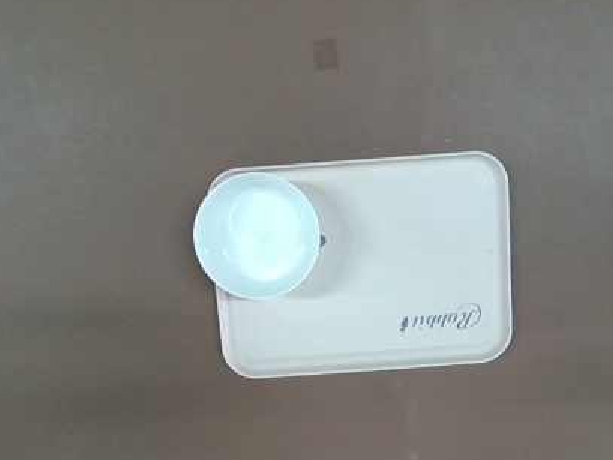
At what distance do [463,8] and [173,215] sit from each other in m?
0.355

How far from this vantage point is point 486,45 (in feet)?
1.918

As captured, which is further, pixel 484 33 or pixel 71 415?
pixel 71 415

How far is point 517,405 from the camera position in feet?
1.991

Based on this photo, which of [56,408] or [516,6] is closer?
[516,6]

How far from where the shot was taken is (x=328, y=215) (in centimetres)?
60.0

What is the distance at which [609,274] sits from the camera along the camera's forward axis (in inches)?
23.43

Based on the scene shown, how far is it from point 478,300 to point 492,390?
0.332 ft

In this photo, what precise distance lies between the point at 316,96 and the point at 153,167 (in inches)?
7.08

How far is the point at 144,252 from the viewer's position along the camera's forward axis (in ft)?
2.004

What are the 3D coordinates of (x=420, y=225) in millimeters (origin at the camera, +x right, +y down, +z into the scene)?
(117, -4, 597)

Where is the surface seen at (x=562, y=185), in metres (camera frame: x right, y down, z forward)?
(0.263, -0.046, 0.591)

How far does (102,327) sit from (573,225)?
1.658 ft

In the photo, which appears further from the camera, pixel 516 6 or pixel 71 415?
pixel 71 415

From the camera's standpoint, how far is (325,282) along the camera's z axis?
605mm

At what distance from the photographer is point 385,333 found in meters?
0.606

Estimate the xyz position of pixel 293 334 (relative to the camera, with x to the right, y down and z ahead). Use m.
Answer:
(-0.014, 0.112, 0.610)

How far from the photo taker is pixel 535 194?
0.592 meters

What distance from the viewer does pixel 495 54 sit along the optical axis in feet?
1.919

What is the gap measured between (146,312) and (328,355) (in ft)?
0.652

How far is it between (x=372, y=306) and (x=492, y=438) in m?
0.199
